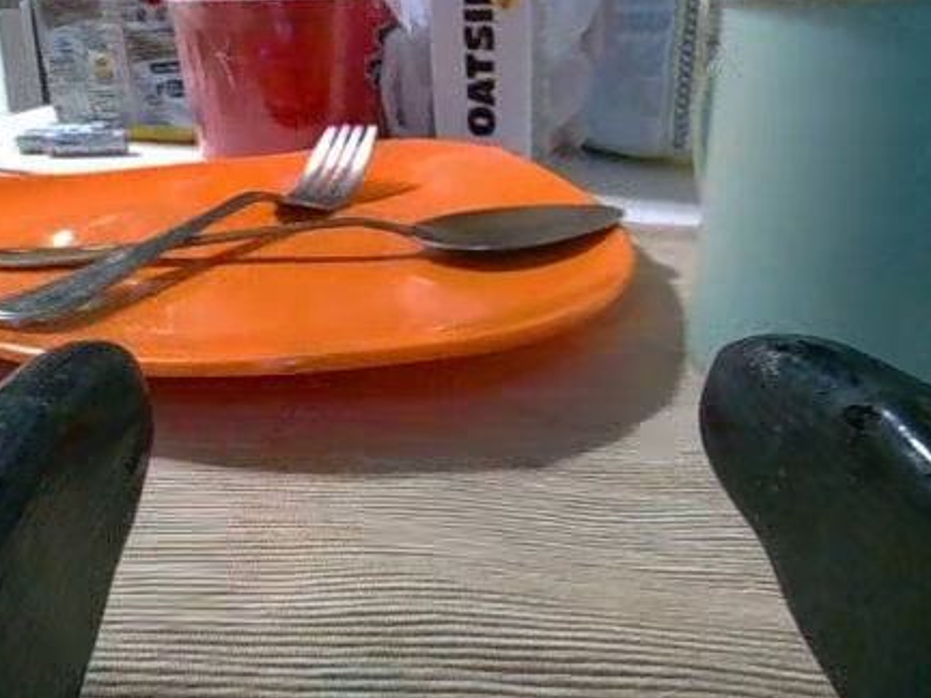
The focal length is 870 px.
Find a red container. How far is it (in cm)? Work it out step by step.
Location: (281, 61)
Endpoints: (184, 75), (378, 68)
Size in pixels = sqrt((378 - 184)^2 + (75 - 68)^2) = 194 px
True size: about 9.7 cm
Depth = focal length * true size / size in pixels = 870 * 9.7 / 194 = 43.5 cm
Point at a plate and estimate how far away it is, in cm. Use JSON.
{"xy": [337, 298], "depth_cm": 22.5}
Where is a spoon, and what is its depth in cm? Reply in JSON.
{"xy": [496, 231], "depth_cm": 25.6}
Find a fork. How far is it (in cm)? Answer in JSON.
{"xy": [337, 162], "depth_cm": 33.7}
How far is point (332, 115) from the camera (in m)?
0.417
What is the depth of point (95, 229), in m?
0.291
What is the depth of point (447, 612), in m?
0.119
